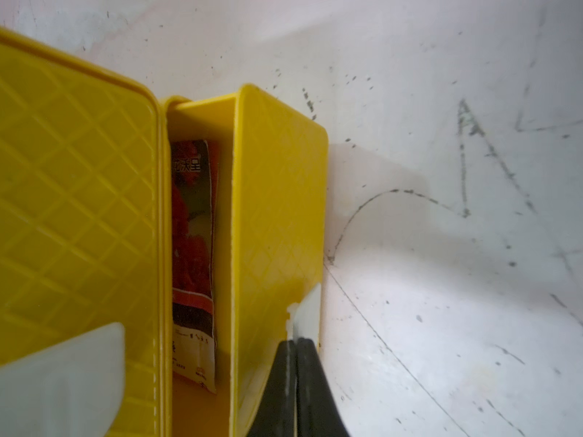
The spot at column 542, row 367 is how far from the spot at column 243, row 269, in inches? 5 inches
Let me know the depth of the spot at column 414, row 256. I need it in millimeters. 126 millimeters
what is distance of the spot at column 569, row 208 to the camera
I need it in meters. 0.10 meters
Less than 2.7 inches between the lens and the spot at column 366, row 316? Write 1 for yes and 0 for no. 0
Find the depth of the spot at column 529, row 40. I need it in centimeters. 10 centimeters
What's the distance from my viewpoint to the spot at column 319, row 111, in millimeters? 145 millimeters
